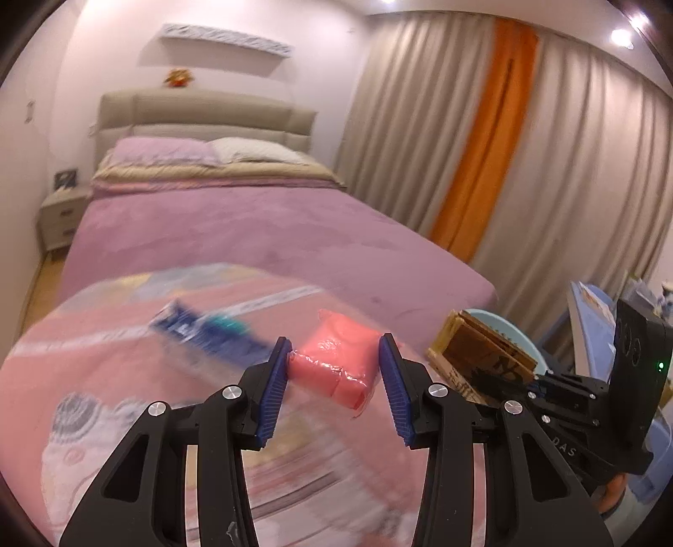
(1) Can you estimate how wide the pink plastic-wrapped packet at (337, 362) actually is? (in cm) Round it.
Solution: about 3cm
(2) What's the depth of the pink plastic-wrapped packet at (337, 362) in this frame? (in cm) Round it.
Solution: about 11cm
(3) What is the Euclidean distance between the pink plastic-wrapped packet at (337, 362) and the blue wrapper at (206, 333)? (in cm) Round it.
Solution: about 14cm
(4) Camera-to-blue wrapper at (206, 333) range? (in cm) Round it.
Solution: about 19cm
